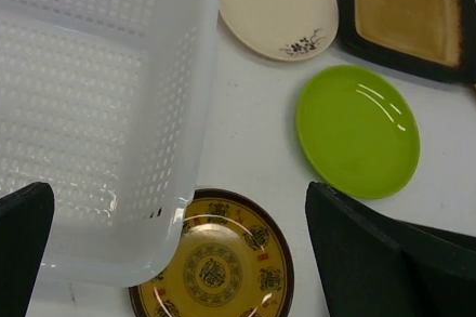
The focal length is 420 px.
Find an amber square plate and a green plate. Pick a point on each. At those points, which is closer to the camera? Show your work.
Amber square plate: pixel (409, 12), depth ≈ 52.9 cm
Green plate: pixel (358, 133), depth ≈ 45.8 cm
Compare the depths: 45.8 < 52.9
Closer: green plate
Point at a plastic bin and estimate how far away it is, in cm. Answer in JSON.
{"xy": [26, 47], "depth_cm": 39.3}
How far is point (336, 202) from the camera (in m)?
0.120
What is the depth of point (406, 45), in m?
0.511
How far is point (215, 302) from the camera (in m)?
0.371
